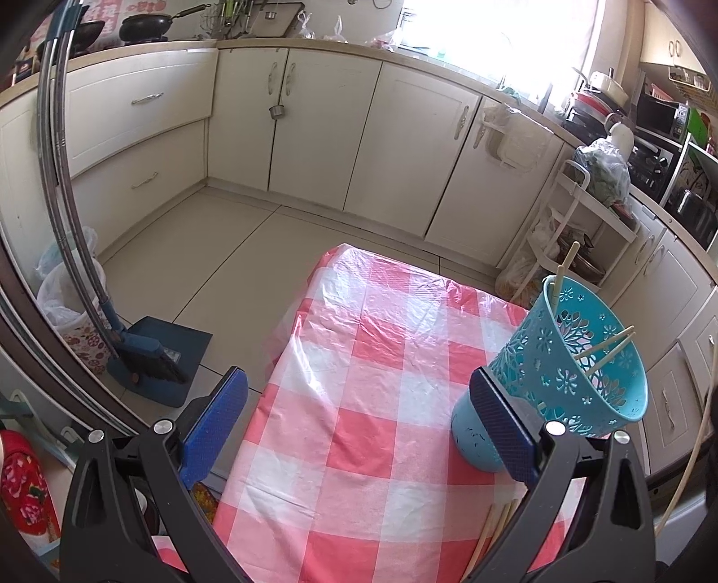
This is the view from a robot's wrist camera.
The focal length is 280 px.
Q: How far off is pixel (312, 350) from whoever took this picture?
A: Roughly 258 mm from the viewpoint.
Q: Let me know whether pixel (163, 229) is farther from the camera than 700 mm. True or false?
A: true
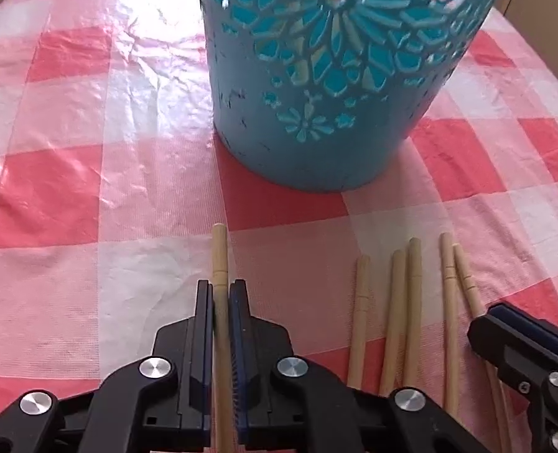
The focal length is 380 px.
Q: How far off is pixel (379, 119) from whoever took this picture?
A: Roughly 133 mm from the viewpoint.
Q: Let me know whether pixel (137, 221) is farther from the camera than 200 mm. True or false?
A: false
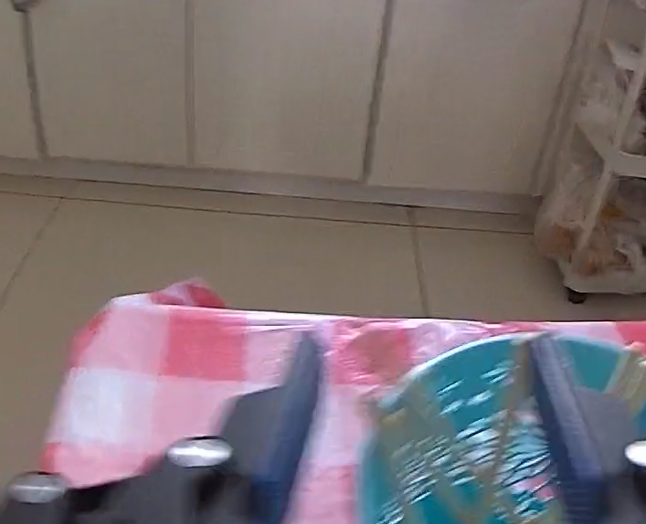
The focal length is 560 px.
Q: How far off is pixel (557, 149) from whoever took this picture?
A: Roughly 1066 mm from the viewpoint.
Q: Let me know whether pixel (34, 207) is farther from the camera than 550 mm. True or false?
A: true
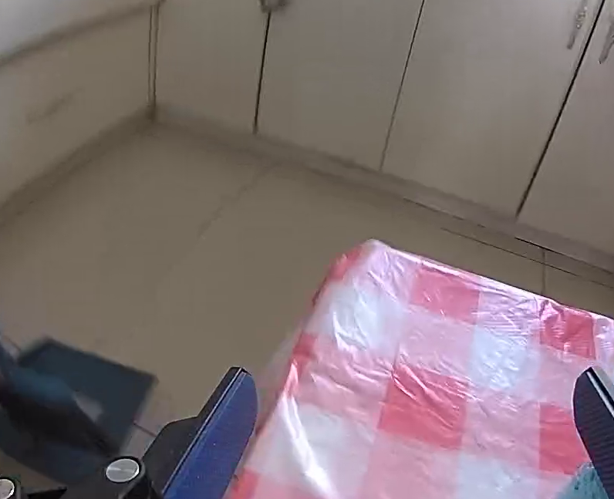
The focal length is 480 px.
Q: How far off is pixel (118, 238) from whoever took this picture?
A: Roughly 1024 mm from the viewpoint.
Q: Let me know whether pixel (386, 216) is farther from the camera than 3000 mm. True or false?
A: false
